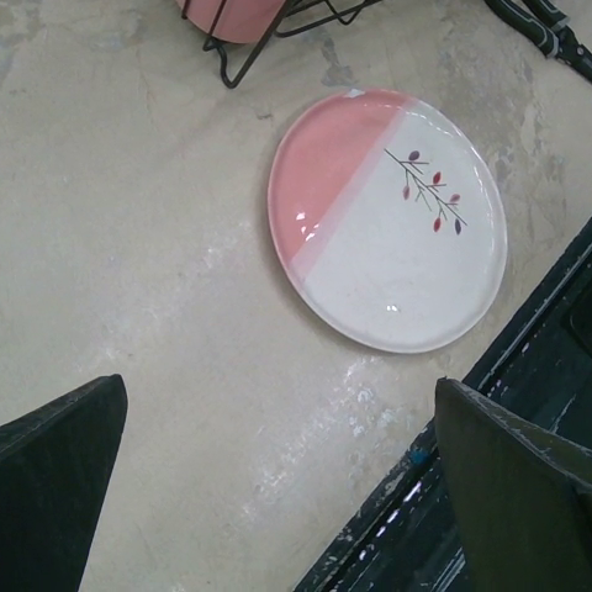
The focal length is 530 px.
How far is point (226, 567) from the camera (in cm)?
33.6
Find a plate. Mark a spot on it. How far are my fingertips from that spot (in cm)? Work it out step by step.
Where the fingertips would meet: at (277, 386), depth ≈ 14.8 cm
Plate: at (386, 210), depth ≈ 41.6 cm
Ahead = object depth − fingertip depth = 41.6 − 14.8 = 26.8 cm
Right of the fingertips ≈ 7.2 cm
Down from the fingertips ≈ -9.3 cm
Distance = √(ahead² + right² + down²) = √(26.8² + 7.2² + (-9.3)²) = 29.3 cm
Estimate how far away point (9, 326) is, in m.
0.312
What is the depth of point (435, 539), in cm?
38.8
